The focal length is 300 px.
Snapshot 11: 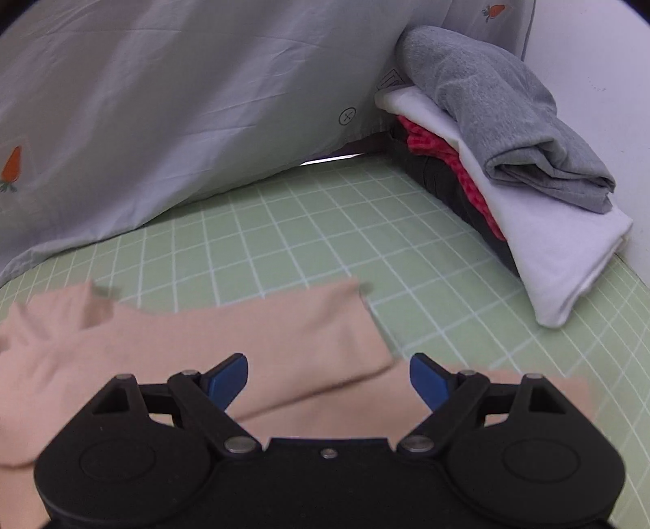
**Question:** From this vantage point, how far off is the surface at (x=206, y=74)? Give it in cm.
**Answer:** 23.5 centimeters.

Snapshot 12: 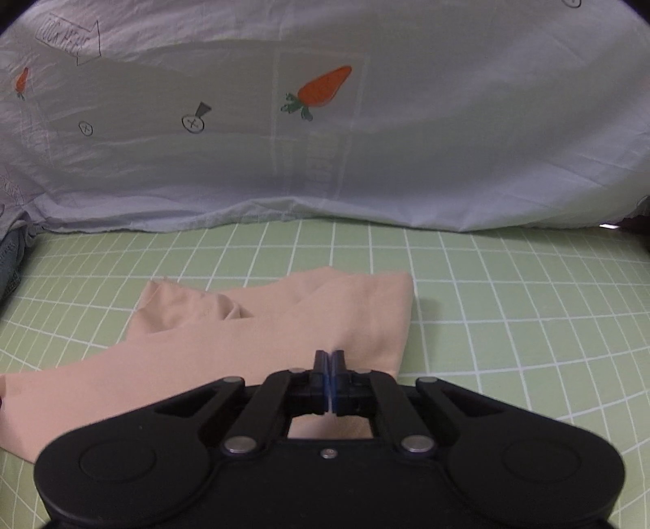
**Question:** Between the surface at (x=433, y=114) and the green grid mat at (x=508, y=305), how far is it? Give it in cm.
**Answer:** 18.4 centimeters.

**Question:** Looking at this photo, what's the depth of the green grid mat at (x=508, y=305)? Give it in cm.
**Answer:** 23.5 centimeters.

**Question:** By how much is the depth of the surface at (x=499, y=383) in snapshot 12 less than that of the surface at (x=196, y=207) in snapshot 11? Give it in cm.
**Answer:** 15.5 centimeters.

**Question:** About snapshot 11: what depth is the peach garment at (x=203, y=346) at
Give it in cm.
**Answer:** 20.8 centimeters.

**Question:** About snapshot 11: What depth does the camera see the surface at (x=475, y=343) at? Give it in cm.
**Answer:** 21.2 centimeters.

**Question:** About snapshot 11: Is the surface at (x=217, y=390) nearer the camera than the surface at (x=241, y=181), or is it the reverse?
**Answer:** The surface at (x=217, y=390).

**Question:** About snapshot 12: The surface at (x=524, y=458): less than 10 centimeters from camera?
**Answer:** Yes.

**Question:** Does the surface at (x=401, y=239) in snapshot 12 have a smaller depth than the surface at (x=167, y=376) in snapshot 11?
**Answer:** No.

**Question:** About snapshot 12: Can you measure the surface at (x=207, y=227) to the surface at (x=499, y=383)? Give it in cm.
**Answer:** 33.6 centimeters.

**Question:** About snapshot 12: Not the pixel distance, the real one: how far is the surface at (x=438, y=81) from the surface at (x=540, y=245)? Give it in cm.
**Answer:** 21.6 centimeters.

